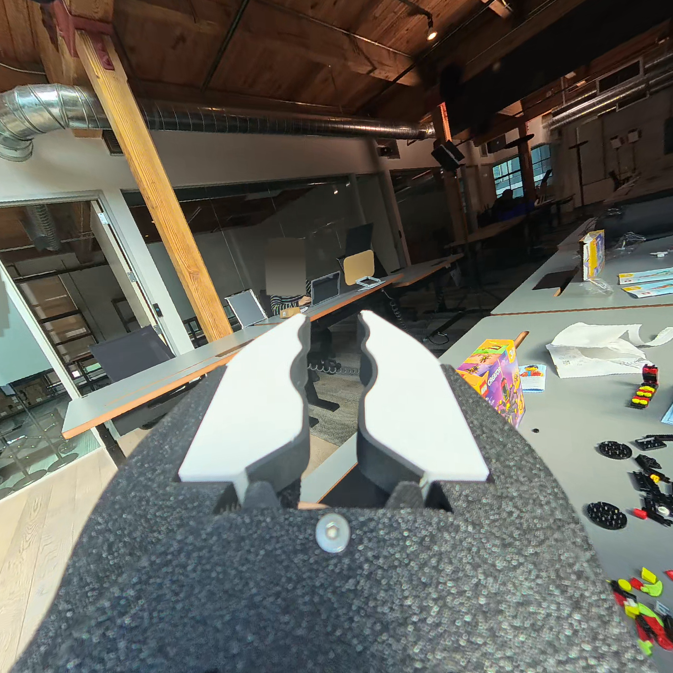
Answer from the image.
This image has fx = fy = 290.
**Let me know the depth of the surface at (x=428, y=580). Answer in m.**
0.044 metres

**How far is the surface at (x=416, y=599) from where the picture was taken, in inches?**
1.7 inches

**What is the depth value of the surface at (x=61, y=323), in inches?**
116.8 inches

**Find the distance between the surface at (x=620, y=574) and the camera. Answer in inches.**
10.6 inches

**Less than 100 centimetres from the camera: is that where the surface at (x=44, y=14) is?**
no

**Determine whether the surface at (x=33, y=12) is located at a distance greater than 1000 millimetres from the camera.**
yes

